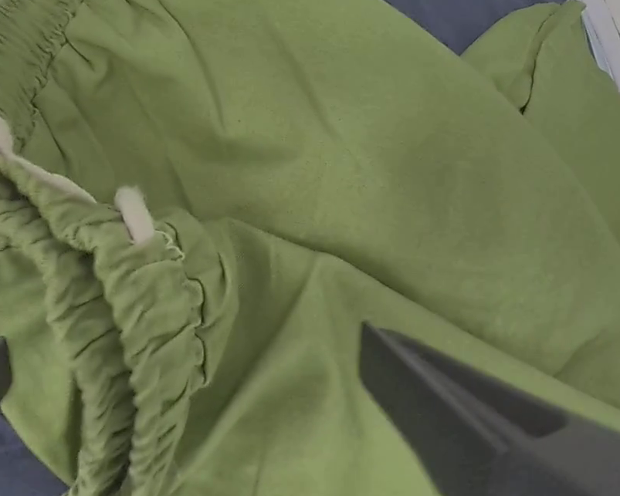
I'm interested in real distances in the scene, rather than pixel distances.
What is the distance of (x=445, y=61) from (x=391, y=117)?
39 mm

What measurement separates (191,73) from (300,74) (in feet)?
0.138

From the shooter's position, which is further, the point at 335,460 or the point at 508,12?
the point at 508,12

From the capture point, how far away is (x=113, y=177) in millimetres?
125

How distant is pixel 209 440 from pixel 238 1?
15.8cm

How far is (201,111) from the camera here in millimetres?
134

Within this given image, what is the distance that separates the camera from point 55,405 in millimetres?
111

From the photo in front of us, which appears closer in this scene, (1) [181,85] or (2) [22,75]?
(2) [22,75]

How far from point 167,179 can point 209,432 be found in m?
0.087

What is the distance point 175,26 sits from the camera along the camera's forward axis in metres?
0.129

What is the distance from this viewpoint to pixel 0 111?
3.71 inches

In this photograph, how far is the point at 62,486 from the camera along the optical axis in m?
0.122

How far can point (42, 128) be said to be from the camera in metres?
0.111

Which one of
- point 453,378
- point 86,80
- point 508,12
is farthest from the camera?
point 508,12

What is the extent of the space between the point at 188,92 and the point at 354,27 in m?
0.073

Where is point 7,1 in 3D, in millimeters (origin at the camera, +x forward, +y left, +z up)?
(93, 102, 83)

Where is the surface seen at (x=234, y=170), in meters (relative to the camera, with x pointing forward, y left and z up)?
(0.141, 0.027, 0.027)

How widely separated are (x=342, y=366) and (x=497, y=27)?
8.54 inches

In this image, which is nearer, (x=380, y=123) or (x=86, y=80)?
(x=86, y=80)

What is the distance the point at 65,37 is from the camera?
0.114 m

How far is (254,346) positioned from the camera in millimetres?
128

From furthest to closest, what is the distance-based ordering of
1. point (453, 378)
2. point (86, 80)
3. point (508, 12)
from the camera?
1. point (508, 12)
2. point (86, 80)
3. point (453, 378)

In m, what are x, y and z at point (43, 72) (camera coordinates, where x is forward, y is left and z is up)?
(0.110, 0.092, 0.060)
